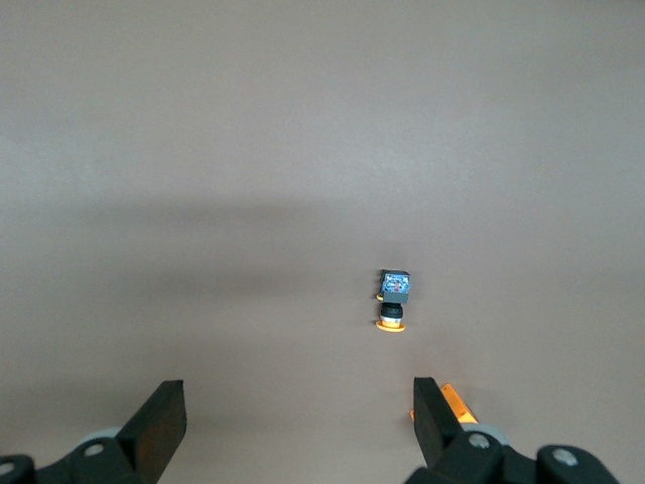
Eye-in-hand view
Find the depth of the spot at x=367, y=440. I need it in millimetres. 566
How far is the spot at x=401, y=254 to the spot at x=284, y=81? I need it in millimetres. 270
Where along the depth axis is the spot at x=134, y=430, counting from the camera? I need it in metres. 0.113
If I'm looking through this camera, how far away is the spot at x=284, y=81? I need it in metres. 0.488
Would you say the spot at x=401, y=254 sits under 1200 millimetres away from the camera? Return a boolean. true
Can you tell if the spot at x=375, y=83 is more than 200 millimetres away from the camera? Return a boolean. true
